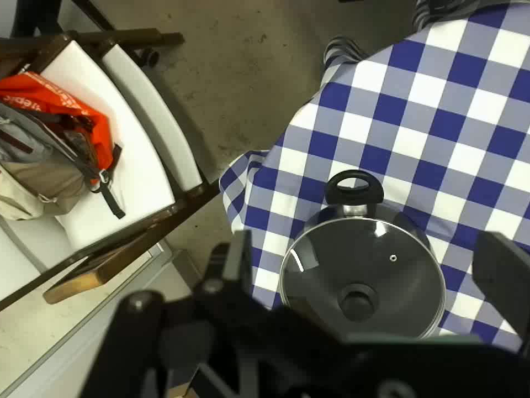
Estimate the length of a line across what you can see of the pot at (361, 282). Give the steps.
True size: about 23.5 cm
Edge pixels: (304, 226), (443, 307)
Size in the image = sqrt((443 - 304)^2 + (307 - 226)^2) = 161 px
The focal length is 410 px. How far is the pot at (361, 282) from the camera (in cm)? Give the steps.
Distance = focal length * true size / size in the image = 410 * 23.5 / 161 = 59.8 cm
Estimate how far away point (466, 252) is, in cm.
66.6
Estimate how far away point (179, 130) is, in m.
1.113
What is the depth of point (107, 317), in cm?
137.3
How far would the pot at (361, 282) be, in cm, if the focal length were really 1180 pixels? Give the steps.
Distance = focal length * true size / size in the image = 1180 * 23.5 / 161 = 172.2 cm
